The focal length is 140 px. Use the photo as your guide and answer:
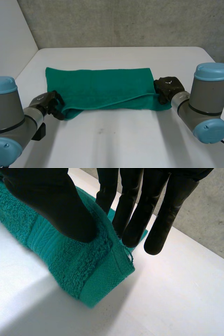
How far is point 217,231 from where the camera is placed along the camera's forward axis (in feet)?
1.78

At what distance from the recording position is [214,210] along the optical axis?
1.716ft

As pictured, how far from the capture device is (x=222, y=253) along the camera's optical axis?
1.841 ft

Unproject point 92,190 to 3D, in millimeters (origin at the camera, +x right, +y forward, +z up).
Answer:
(-71, 545, 239)

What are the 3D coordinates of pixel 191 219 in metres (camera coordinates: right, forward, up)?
(0.336, 0.571, 0.129)

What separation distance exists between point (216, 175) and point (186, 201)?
0.12 m

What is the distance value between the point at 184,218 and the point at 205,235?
0.11 metres

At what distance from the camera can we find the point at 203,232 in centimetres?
56.6

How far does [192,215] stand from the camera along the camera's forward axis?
564mm

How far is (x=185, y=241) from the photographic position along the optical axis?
1.711 ft

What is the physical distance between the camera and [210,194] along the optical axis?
51.2 centimetres

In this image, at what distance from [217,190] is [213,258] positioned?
0.816 ft

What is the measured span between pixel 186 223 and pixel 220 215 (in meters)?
0.12

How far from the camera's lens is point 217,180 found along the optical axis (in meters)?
0.49

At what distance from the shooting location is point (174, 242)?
461mm

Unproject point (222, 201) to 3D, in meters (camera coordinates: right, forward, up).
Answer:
(0.412, 0.503, 0.182)

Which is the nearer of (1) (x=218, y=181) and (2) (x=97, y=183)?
(1) (x=218, y=181)

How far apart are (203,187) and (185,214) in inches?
4.27

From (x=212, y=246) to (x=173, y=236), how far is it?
20.1cm

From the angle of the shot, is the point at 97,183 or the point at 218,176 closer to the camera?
the point at 218,176
